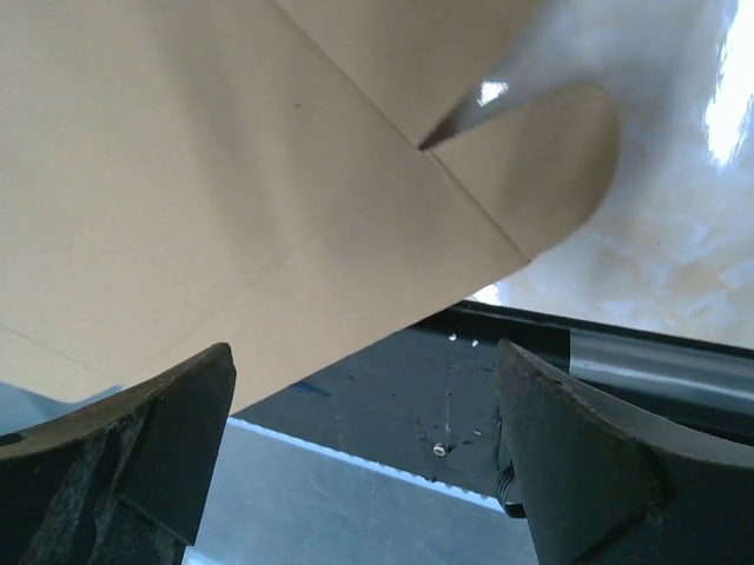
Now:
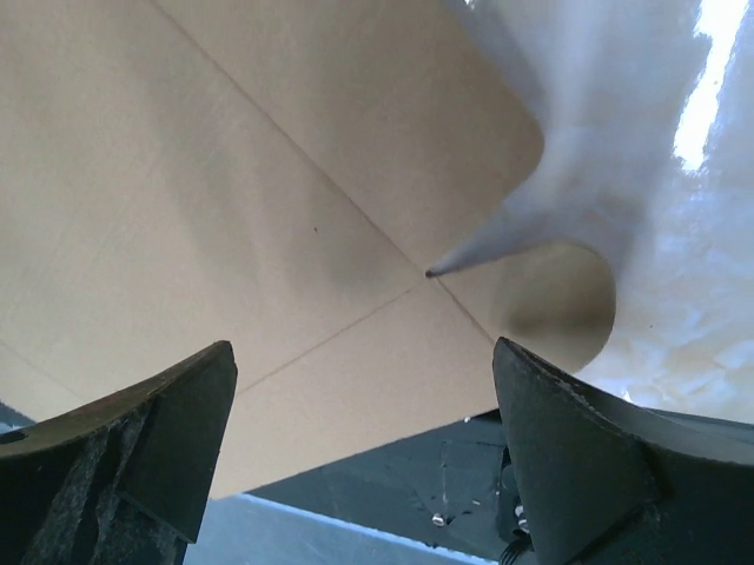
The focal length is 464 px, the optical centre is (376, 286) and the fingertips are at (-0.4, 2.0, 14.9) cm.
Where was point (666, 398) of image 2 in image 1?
[667, 321]
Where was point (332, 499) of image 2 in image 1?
[338, 430]
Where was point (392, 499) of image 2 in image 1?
[396, 429]
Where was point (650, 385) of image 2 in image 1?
[654, 307]
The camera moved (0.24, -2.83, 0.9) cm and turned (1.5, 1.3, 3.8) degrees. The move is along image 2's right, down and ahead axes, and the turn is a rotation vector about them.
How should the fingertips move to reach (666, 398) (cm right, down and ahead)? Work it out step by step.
Same point in image 1: (667, 321)
Lens distortion: small
Without the rotation = (667, 321) rotated by (-1.5, -1.3, -3.8) degrees = (655, 314)
Parallax in y = 314 - 398 = -84 px
Pixels from centre = 314 - 286 = 28 px
Depth = (focal length * move down - pixels from centre * move ahead) / parallax = (464 * (-2.83) - 28 * 0.9) / (-84) = (-1313.12 - 25.2) / (-84) = -1338.32 / (-84) = 15.9 cm
Right of the camera = (x - centre x) * depth / focal length = (666 - 376) * 15.9 / 464 = 9.9 cm
Down from the camera = (y - centre y) * depth / focal length = (398 - 286) * 15.9 / 464 = 3.8 cm
From the fingertips = (right, down, depth) - fingertips = (9.9, 3.8, 15.9) - (-0.4, 2.0, 14.9) = (10.3, 1.8, 1.0) cm
If I closed now, would that point be between the fingertips? no
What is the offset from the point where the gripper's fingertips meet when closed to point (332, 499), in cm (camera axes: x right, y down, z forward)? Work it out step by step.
Same point in image 1: (338, 430)
Lens distortion: small
Without the rotation = (338, 430) rotated by (-1.5, -1.3, -3.8) degrees = (337, 446)
Parallax in y = 446 - 499 = -53 px
Pixels from centre = 446 - 286 = 160 px
Depth = (focal length * move down - pixels from centre * move ahead) / parallax = (464 * (-2.83) - 160 * 0.9) / (-53) = (-1313.12 - 144) / (-53) = -1457.12 / (-53) = 27.5 cm
Right of the camera = (x - centre x) * depth / focal length = (332 - 376) * 27.5 / 464 = -2.6 cm
Down from the camera = (y - centre y) * depth / focal length = (499 - 286) * 27.5 / 464 = 12.6 cm
From the fingertips = (right, down, depth) - fingertips = (-2.6, 12.6, 27.5) - (-0.4, 2.0, 14.9) = (-2.2, 10.6, 12.6) cm
If I closed now, would that point be between the fingertips? no
